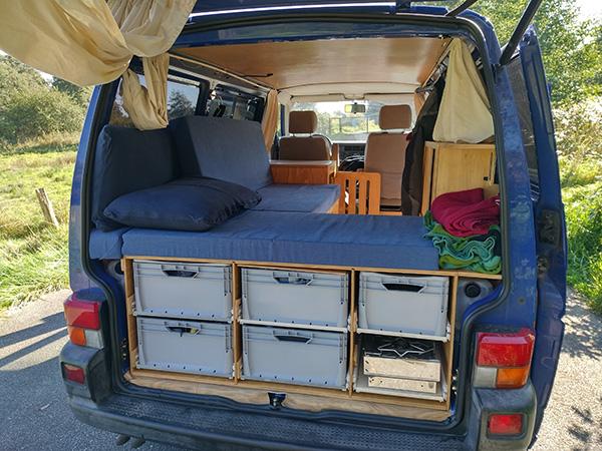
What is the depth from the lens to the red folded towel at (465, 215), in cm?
177.5
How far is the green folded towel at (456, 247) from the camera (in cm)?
157.2
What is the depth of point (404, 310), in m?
1.67
